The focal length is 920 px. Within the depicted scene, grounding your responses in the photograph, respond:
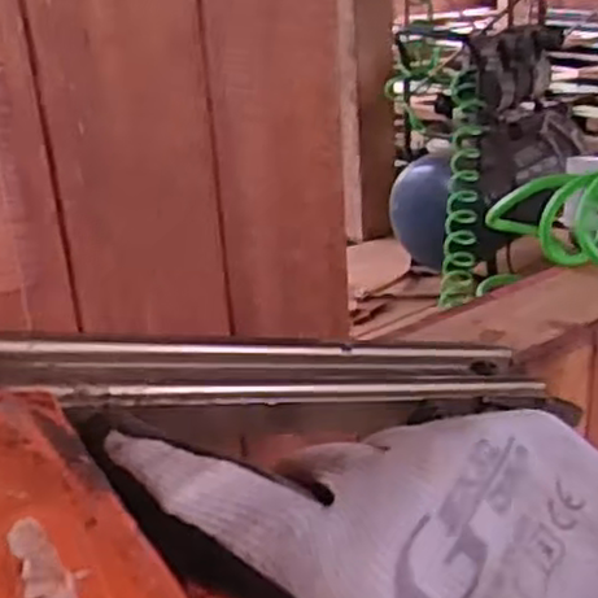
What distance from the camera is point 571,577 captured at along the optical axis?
0.19 meters

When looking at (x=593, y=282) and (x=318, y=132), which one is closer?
(x=318, y=132)

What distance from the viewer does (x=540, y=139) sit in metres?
2.44

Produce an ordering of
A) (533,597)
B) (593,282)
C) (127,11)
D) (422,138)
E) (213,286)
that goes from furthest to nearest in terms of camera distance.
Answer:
(422,138)
(593,282)
(213,286)
(127,11)
(533,597)

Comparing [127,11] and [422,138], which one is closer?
[127,11]

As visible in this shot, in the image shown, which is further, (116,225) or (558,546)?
(116,225)

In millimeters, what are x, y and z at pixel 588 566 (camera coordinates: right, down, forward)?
(61, 56, 189)

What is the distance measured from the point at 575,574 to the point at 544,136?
2.40 meters

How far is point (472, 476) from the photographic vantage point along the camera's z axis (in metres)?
0.19

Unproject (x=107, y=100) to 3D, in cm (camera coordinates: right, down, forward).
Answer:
(-6.8, -7.1, 33.8)

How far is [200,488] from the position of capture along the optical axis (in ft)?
0.66

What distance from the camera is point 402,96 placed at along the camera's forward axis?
2302 mm

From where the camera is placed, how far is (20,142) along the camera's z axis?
32.4 centimetres

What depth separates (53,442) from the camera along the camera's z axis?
0.21 meters

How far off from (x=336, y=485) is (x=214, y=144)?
20.0 centimetres

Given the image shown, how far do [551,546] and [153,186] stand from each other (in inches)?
8.76

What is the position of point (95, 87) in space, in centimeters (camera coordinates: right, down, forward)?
(-7.2, -7.4, 33.5)

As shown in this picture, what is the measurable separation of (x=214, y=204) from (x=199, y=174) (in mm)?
15

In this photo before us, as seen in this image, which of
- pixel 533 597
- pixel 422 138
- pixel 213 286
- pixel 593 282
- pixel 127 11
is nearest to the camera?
pixel 533 597

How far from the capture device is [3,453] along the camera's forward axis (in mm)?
200

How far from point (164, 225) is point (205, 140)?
0.121 ft

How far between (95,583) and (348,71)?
95.82 inches

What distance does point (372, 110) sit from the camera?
2.51 metres
